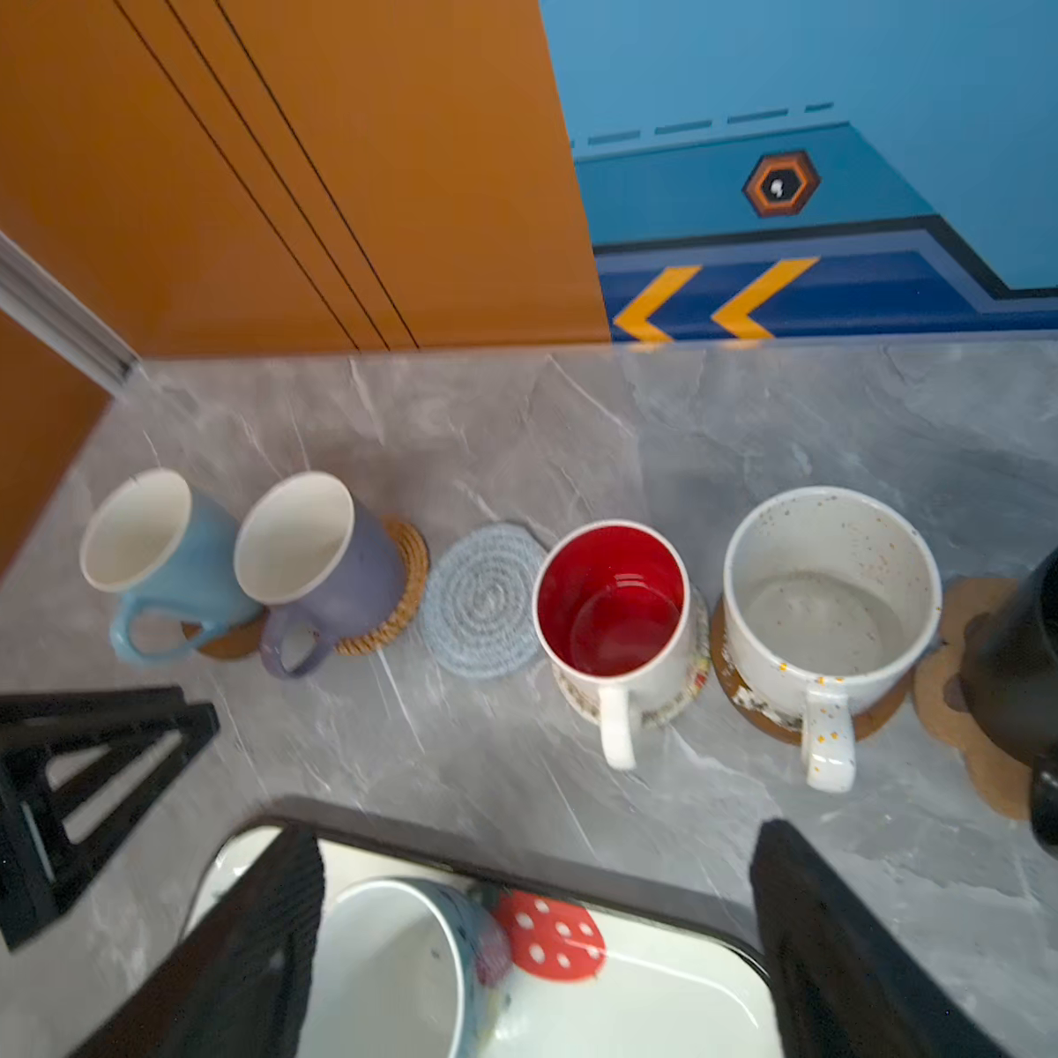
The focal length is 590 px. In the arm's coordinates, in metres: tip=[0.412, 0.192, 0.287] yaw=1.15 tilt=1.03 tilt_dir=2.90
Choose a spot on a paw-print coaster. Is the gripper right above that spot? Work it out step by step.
Paw-print coaster: at (943, 681)
Where the gripper would land: (679, 880)
Error right in the image ≈ 0.153 m
Error up in the image ≈ 0.087 m
Image right, in the arm's axes = (cos(yaw), sin(yaw)) = (cos(1.15), sin(1.15)) = (0.408, 0.913)
Image up, in the arm's axes = (-sin(yaw), cos(yaw)) = (-0.913, 0.408)
Move = error right × image right + error up × image up = 0.153 × (0.408, 0.913) + 0.087 × (-0.913, 0.408) = (-0.017, 0.175) m
Target = tip + move = (0.412, 0.192) + (-0.017, 0.175) = (0.395, 0.367) m
Length of the move = √((-0.017)² + 0.175²) = 0.176 m
Lined up (within 0.02 m)? 0.176 ≥ 0.02, so no
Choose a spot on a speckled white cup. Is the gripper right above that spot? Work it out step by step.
Speckled white cup: at (829, 587)
Where the gripper would land: (679, 880)
Error right in the image ≈ 0.104 m
Error up in the image ≈ 0.139 m
Image right, in the arm's axes = (cos(yaw), sin(yaw)) = (cos(1.15), sin(1.15)) = (0.408, 0.913)
Image up, in the arm's axes = (-sin(yaw), cos(yaw)) = (-0.913, 0.408)
Move = error right × image right + error up × image up = 0.104 × (0.408, 0.913) + 0.139 × (-0.913, 0.408) = (-0.084, 0.152) m
Target = tip + move = (0.412, 0.192) + (-0.084, 0.152) = (0.328, 0.344) m
Length of the move = √((-0.084)² + 0.152²) = 0.174 m
Lined up (within 0.02 m)? 0.174 ≥ 0.02, so no
